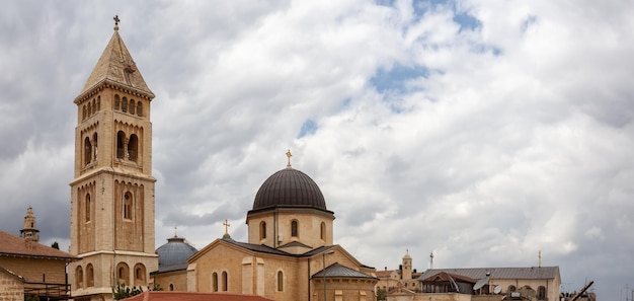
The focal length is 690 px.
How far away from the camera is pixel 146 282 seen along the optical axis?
6319 cm

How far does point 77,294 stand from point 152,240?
26.3 ft

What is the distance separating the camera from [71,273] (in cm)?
6375

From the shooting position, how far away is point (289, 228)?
60188mm

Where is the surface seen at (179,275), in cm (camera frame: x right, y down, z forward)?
(-1243, 1128, 6250)

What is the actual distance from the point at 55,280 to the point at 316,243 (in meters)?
24.3

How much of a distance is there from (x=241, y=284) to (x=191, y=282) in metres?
5.00

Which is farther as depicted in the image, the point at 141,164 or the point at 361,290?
the point at 141,164

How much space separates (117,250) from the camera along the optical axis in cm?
6116

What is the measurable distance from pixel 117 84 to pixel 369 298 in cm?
3024

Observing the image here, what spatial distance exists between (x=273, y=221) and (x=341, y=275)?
8965mm

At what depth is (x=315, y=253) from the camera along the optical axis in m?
57.2

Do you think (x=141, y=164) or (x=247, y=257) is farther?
(x=141, y=164)

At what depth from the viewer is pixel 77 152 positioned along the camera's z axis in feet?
219

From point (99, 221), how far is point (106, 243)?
2115 mm

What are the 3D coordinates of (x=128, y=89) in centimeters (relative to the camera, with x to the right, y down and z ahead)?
(-1788, -575, 6531)

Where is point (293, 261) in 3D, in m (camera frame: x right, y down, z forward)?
(-1.97, 9.21, 57.03)

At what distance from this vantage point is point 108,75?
6438 cm

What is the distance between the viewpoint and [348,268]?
2280 inches

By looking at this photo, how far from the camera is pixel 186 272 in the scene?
201 feet

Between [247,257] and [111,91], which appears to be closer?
[247,257]
